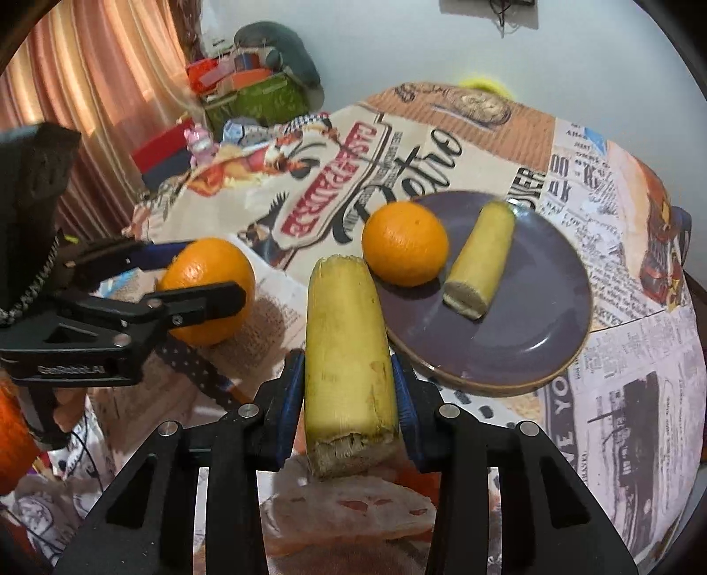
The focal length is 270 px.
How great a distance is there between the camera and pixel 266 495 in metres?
0.13

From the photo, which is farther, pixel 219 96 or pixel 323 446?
pixel 219 96

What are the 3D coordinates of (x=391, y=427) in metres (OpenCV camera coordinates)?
(0.016, 0.045, 0.084)

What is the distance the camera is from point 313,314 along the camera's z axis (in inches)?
4.98

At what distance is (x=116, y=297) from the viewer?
0.29 m

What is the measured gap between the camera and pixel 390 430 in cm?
8.3

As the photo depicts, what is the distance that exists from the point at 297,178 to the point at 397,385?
28.5cm

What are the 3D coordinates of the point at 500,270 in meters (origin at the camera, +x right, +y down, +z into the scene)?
(0.111, -0.016, 0.172)

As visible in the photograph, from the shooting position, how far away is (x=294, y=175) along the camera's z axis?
0.31 metres

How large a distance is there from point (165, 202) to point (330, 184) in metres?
0.54

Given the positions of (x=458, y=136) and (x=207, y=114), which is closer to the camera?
(x=458, y=136)

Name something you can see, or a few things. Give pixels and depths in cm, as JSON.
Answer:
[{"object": "plate", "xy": [508, 345], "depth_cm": 16.3}, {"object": "large orange", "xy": [212, 274], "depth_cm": 13.2}]

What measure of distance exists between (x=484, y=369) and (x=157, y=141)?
110.2 cm

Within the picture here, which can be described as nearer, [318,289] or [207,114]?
[318,289]

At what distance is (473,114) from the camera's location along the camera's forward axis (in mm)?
360

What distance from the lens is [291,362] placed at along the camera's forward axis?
10.5 cm

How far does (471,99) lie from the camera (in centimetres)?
37.7

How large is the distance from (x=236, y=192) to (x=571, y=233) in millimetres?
400
